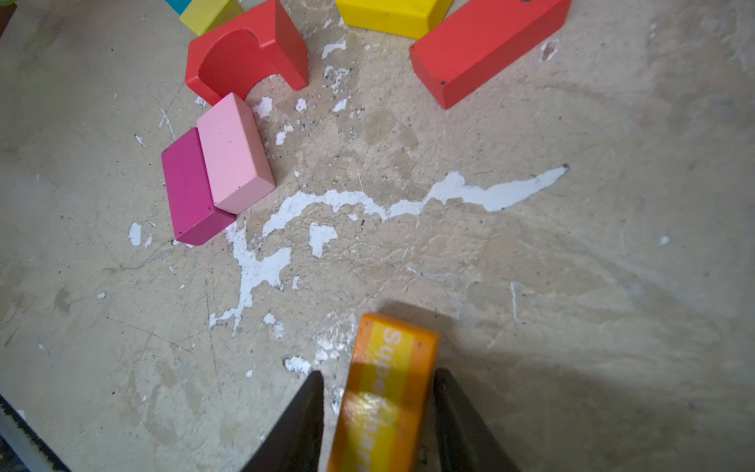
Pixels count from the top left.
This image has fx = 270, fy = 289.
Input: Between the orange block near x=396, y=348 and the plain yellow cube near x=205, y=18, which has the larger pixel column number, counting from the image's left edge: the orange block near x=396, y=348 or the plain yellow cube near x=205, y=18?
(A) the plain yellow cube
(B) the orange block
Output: B
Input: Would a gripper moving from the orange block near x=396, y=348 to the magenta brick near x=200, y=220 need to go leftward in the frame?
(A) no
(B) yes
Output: B
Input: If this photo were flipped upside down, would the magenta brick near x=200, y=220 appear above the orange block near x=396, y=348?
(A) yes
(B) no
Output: B
